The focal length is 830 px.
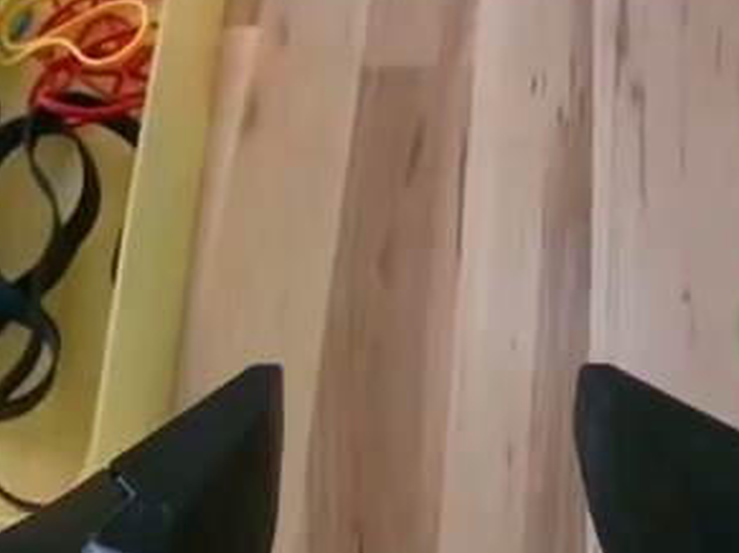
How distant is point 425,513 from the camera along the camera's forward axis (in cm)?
25.9

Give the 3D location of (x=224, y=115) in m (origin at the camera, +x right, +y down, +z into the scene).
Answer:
(-0.056, -0.063, 0.320)

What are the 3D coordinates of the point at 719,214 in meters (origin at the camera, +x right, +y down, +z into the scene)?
(0.120, -0.021, 0.281)

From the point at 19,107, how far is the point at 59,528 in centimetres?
30.2

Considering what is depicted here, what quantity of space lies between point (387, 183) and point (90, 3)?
0.15 meters

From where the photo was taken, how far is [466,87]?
0.31 metres

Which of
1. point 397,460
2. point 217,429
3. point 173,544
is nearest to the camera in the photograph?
point 173,544

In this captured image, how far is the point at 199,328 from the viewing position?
290 mm

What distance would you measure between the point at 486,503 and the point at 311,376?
71mm

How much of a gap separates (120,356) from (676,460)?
17.9cm

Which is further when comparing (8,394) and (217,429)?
(8,394)

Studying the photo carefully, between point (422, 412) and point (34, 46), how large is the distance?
0.686 ft

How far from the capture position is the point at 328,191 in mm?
304

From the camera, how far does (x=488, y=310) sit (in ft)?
0.92

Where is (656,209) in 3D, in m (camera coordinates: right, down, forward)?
(0.100, -0.023, 0.285)

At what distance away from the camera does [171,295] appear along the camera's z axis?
278 millimetres

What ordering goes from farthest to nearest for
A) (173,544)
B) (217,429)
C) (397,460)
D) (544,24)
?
(544,24) → (397,460) → (217,429) → (173,544)

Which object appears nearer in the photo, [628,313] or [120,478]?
[120,478]

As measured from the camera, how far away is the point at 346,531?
0.26 m

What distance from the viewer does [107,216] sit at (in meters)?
0.30

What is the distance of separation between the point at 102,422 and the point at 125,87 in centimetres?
15.0

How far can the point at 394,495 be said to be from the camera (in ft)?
0.86
